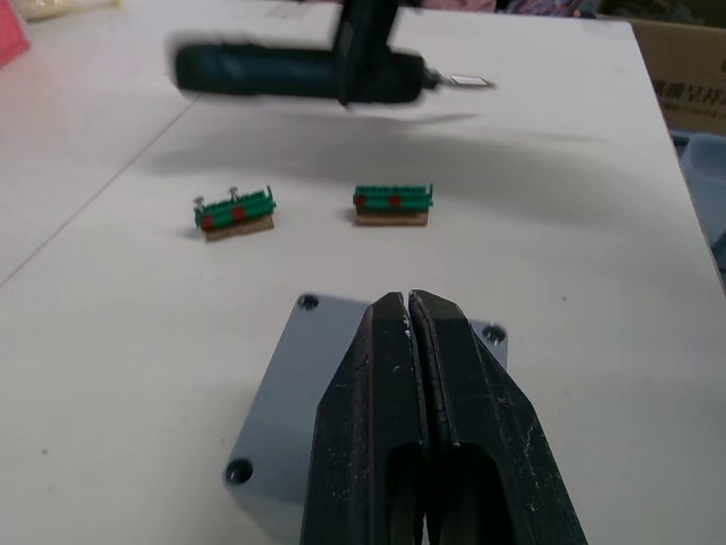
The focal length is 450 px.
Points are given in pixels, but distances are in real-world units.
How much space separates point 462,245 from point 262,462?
175 mm

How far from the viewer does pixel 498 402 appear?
2.52 inches

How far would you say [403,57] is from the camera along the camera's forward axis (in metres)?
0.289

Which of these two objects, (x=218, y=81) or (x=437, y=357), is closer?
(x=437, y=357)

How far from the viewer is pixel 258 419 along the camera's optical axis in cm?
12.8

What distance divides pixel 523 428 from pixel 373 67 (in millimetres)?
267

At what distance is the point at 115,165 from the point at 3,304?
0.431 ft

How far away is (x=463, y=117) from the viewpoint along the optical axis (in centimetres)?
35.6

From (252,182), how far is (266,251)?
69mm

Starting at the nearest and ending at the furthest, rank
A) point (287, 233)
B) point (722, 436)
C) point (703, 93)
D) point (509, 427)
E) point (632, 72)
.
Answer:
point (509, 427), point (722, 436), point (287, 233), point (632, 72), point (703, 93)

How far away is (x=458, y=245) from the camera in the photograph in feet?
0.847

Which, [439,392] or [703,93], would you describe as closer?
[439,392]

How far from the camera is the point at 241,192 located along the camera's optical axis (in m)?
0.297

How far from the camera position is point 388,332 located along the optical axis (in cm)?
7.3

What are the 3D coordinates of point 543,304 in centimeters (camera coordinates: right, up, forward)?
(9.3, -1.8, 22.6)

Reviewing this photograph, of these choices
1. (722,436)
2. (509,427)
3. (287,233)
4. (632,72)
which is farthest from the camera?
(632,72)

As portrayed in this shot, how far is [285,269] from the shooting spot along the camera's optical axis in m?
0.249

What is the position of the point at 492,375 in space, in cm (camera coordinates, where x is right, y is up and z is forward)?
(2.0, -1.6, 6.8)

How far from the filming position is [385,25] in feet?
0.860

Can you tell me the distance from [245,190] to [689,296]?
0.877 ft

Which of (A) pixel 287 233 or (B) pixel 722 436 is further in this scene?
(A) pixel 287 233

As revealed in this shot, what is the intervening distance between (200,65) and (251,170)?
7.3cm

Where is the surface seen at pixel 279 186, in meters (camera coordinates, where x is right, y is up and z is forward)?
(-0.056, 0.056, 0.299)
